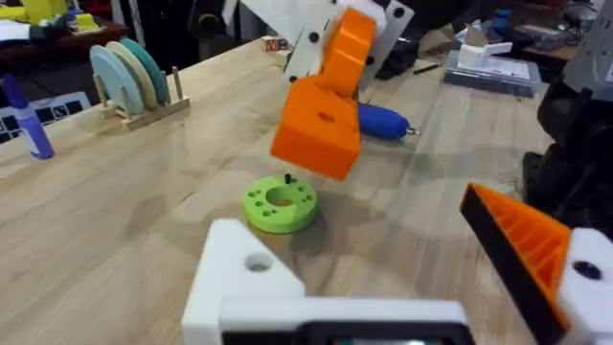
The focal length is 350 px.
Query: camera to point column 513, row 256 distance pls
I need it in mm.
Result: 162mm
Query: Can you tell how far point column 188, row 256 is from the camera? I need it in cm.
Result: 36.0cm
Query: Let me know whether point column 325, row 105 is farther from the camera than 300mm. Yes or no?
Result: No
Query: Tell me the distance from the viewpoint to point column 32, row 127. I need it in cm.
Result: 46.6cm
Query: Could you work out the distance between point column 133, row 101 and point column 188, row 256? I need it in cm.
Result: 31.0cm
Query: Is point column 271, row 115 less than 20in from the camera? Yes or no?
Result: No
